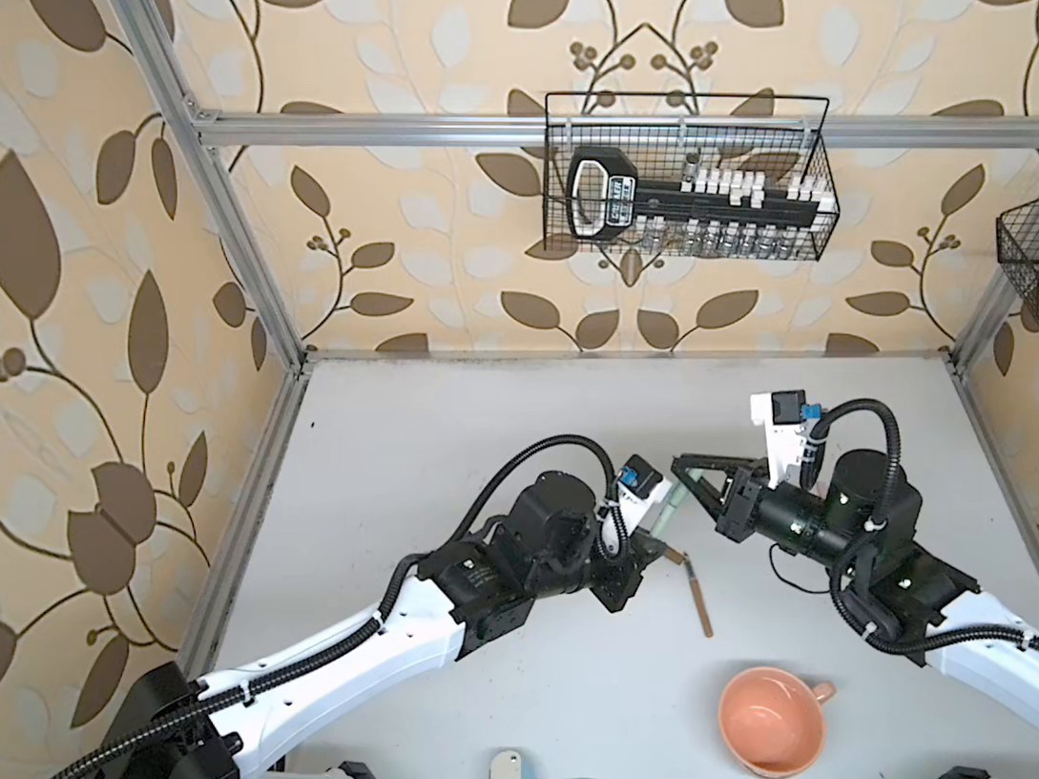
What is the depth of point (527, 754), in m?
0.819
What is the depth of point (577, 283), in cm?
114.1
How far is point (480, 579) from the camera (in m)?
0.571
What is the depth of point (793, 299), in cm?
116.8
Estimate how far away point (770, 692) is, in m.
0.813
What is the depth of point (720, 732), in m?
0.816
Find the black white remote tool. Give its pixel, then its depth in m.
(605, 195), 0.844 m
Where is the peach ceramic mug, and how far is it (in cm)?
(776, 719), 83.2 cm
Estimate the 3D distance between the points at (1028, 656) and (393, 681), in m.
0.463
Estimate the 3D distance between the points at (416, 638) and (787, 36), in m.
0.806
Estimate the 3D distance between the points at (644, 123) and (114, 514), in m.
0.803
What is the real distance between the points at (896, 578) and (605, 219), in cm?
53.3
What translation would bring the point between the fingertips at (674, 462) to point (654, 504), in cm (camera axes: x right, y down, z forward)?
-2.5, 3.8, -5.3
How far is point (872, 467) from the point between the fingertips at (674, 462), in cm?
20.6
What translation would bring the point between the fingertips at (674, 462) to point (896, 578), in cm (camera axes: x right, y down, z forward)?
17.4, 9.2, -13.0
